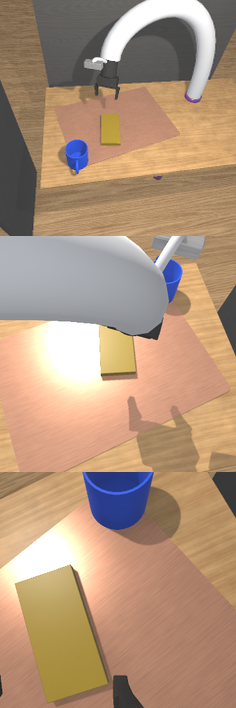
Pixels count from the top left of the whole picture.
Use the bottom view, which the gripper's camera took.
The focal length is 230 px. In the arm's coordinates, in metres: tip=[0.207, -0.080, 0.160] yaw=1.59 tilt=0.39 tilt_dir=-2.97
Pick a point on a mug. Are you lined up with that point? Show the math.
Mug: pixel (118, 479)
Where the gripper would land: (86, 658)
Offset right in the picture: about 0.043 m
Offset up in the picture: about 0.265 m
Picture right, in the arm's axes = (cos(yaw), sin(yaw)) = (cos(1.59), sin(1.59)) = (-0.019, 1.000)
Picture up, in the arm's axes = (-sin(yaw), cos(yaw)) = (-1.000, -0.019)
Move = offset right * picture right + offset up * picture up = 0.043 * (-0.019, 1.000) + 0.265 * (-1.000, -0.019) = (-0.266, 0.038) m
Goal = tip + move = (0.207, -0.080) + (-0.266, 0.038) = (-0.059, -0.042) m
Distance to move = sqrt((-0.266)^2 + 0.038^2) = 0.269 m
Lined up (within 0.02 m)? 0.269 >= 0.02, so no
